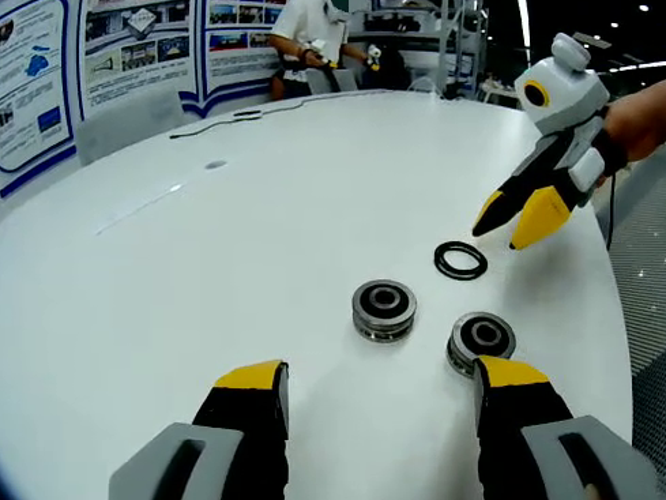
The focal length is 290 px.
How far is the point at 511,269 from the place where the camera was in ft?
0.727

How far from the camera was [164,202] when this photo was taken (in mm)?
365

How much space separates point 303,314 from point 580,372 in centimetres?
20.3

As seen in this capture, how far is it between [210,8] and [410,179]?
2.353 meters

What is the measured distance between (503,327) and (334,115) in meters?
0.827

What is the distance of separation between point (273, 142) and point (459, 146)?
1.297 feet

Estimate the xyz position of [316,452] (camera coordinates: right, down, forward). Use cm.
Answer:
(-1.2, 10.4, 12.1)

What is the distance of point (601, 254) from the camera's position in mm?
222

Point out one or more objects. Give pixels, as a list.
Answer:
- person (311, 34)

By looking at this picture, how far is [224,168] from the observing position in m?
0.460

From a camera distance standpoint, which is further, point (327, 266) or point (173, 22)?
point (173, 22)

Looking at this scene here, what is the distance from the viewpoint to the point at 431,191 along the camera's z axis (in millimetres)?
353

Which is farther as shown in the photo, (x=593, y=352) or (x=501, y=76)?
(x=501, y=76)

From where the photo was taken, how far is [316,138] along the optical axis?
58.8 cm

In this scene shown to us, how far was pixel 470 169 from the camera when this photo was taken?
42.1 cm

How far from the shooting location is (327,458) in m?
0.119

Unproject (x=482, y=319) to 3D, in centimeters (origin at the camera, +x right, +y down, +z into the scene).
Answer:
(9.3, 4.6, 16.1)

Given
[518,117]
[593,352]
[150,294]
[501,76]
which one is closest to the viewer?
[593,352]
